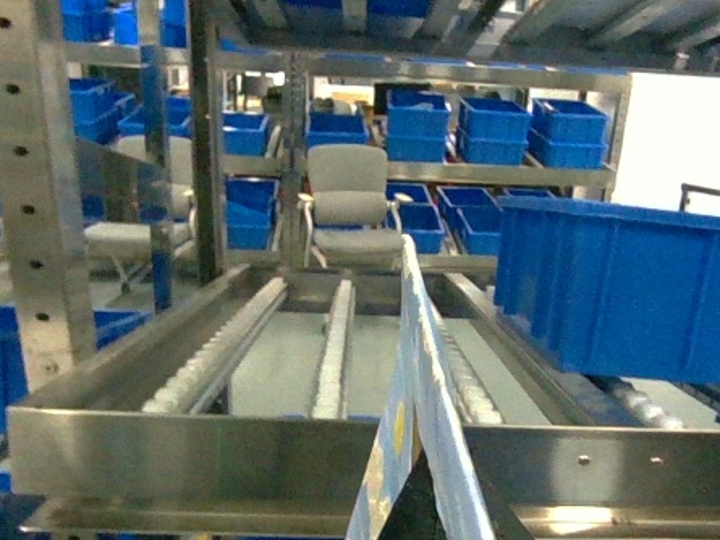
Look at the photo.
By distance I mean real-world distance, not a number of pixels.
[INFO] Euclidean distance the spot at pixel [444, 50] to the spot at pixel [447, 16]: 0.132 meters.
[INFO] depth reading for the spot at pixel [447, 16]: 1.116 meters.
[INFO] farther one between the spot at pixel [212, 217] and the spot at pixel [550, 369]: The spot at pixel [212, 217].
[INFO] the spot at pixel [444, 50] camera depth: 1.247 meters.
